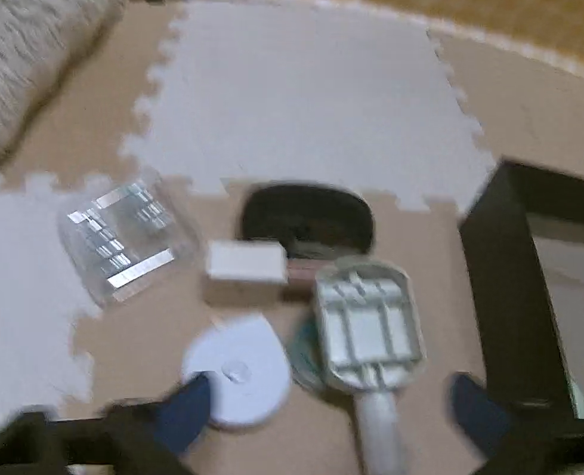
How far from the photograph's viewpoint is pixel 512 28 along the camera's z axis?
1.577 feet

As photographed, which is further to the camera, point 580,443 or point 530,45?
point 530,45

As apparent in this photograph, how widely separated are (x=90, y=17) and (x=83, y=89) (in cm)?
6.6

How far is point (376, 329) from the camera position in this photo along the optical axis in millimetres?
212

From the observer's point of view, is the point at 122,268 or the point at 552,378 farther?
the point at 122,268

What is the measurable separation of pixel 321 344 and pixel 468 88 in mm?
342

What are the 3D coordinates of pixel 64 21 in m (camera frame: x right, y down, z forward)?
(-0.182, -0.173, 0.288)

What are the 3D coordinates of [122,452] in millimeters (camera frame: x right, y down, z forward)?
(-34, 41, 75)

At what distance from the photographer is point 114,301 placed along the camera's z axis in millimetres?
235

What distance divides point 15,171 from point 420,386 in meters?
0.308

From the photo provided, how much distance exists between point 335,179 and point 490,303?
0.444 feet

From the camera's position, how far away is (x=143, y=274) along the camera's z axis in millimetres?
247

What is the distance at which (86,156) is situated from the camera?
29.4cm

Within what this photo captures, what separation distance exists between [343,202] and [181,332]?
4.73 inches

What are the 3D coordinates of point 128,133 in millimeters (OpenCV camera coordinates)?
(-123, -79, 312)

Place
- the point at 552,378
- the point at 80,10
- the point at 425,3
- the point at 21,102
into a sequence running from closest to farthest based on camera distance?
the point at 552,378 < the point at 21,102 < the point at 80,10 < the point at 425,3

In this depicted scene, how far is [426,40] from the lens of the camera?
0.470m

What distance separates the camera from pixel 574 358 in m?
0.246

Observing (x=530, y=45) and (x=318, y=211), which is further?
(x=530, y=45)

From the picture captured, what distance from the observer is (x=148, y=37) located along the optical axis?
0.397 m

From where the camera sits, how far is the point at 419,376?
233 mm

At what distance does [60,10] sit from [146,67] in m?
0.102

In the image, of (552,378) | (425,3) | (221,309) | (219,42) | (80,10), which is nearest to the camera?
(552,378)
